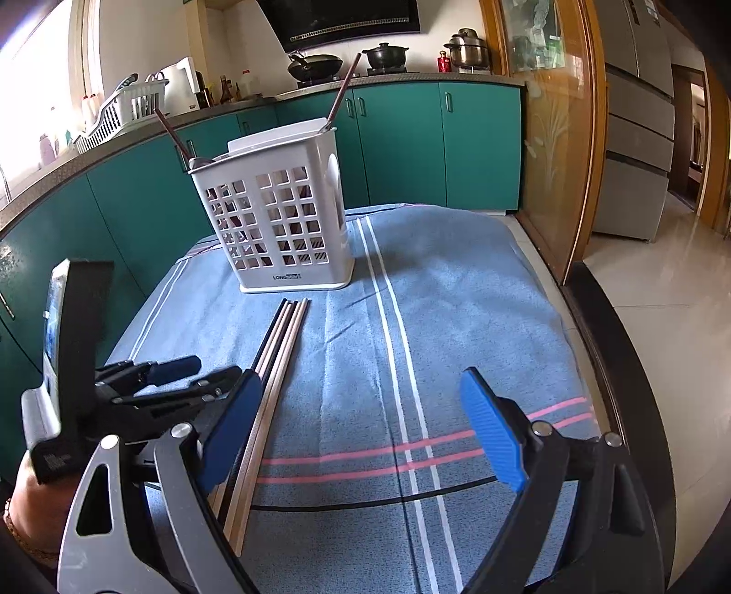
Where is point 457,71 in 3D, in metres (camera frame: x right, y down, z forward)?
(0.597, -1.400, 1.250)

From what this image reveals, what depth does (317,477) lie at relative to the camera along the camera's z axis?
0.501 feet

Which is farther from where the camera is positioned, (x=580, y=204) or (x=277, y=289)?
(x=580, y=204)

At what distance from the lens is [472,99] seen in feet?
3.368

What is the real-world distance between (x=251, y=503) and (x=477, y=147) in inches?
59.98

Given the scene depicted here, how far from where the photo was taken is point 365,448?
0.165 meters

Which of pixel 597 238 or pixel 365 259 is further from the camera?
pixel 597 238

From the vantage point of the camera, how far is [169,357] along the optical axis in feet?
0.825

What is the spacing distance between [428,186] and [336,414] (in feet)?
4.665

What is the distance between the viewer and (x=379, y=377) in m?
0.208

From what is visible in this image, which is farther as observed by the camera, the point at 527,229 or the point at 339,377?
the point at 527,229

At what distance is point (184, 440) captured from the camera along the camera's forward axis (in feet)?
0.200

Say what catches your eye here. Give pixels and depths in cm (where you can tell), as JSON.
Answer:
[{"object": "tiled floor", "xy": [675, 291]}, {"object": "white slotted utensil basket", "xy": [273, 220], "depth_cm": 25.2}, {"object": "blue striped cloth", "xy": [457, 296], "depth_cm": 25.7}, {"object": "dish rack", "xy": [127, 109]}]

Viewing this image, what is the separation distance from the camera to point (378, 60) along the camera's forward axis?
3.693 ft

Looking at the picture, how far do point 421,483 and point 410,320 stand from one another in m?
0.139

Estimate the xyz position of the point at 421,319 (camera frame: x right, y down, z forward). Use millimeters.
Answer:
(53, 19, 244)

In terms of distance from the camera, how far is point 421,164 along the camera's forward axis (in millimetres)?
1310

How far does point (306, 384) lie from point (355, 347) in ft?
0.168
